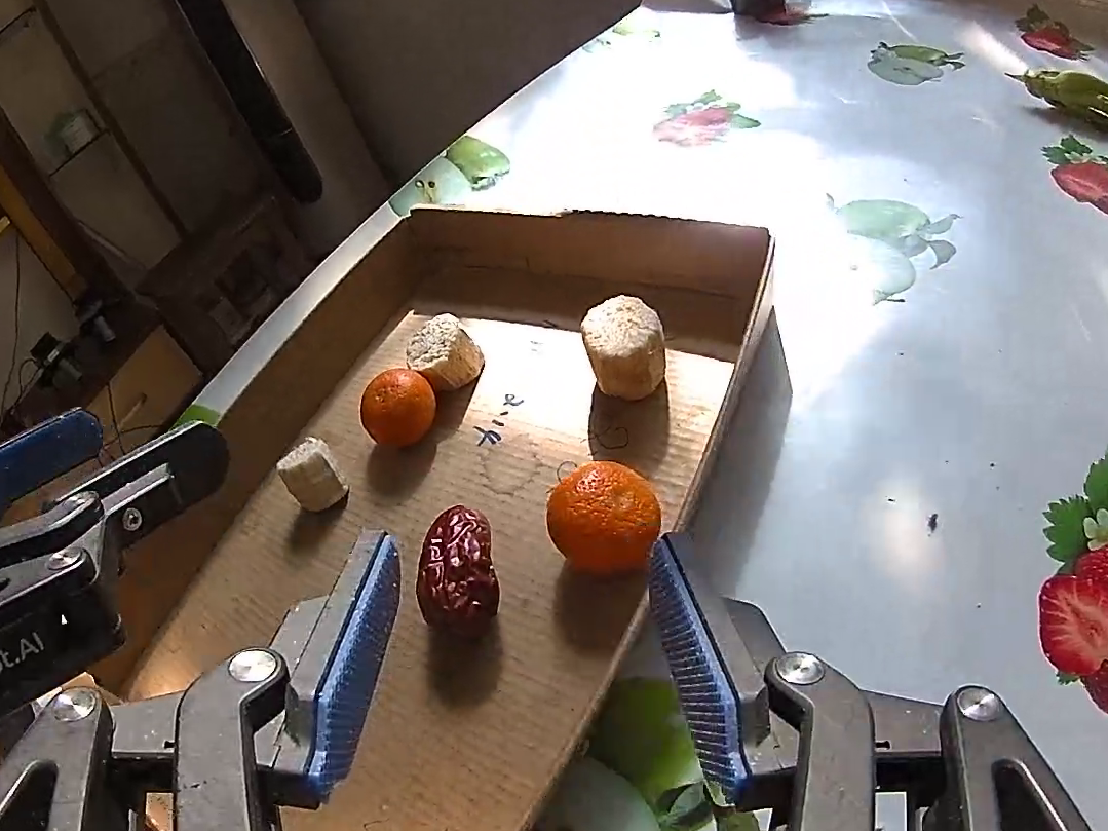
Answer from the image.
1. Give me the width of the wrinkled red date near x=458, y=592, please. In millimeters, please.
25mm
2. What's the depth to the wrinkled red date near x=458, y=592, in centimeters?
18.7cm
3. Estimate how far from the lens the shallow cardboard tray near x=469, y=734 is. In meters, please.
0.176m
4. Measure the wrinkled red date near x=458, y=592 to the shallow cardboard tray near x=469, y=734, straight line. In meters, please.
0.048m
